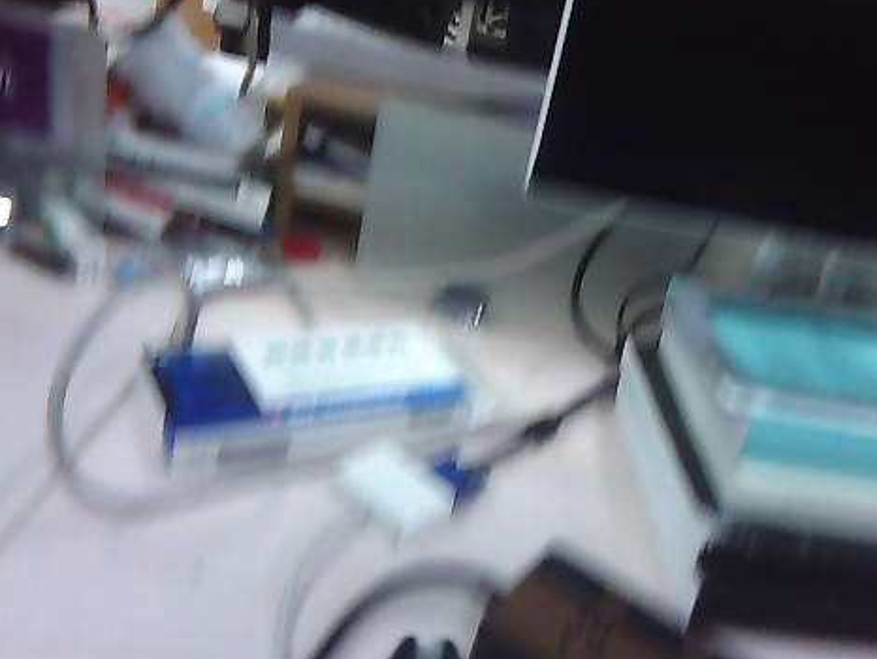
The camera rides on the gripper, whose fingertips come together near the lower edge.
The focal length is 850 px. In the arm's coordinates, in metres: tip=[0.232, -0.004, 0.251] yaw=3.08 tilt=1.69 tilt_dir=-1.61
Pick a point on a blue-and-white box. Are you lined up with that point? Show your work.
Blue-and-white box: at (309, 392)
Going straight down, the gripper lands: below the picture
Gap right in the picture ≈ -0.084 m
Gap up in the picture ≈ 0.395 m
Picture right, in the arm's axes = (cos(yaw), sin(yaw)) = (cos(3.08), sin(3.08)) = (-0.998, 0.062)
Picture up, in the arm's axes = (-sin(yaw), cos(yaw)) = (-0.062, -0.998)
Move = gap right * picture right + gap up * picture up = -0.084 * (-0.998, 0.062) + 0.395 * (-0.062, -0.998) = (0.059, -0.399) m
Target = tip + move = (0.232, -0.004) + (0.059, -0.399) = (0.291, -0.403) m
Length of the move = sqrt(0.059^2 + (-0.399)^2) = 0.403 m
Lined up (within 0.02 m)? 0.403 >= 0.02, so no
